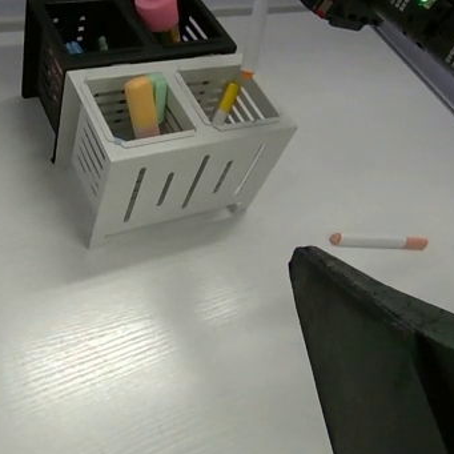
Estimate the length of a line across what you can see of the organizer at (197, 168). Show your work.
True size ≈ 22.9 cm
Opposite edges: (58, 164), (279, 110)
Size in pixels = √((279 − 58)² + (164 − 110)²) = 228 px
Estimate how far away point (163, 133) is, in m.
0.49
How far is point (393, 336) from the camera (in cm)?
8.7
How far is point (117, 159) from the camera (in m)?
0.40
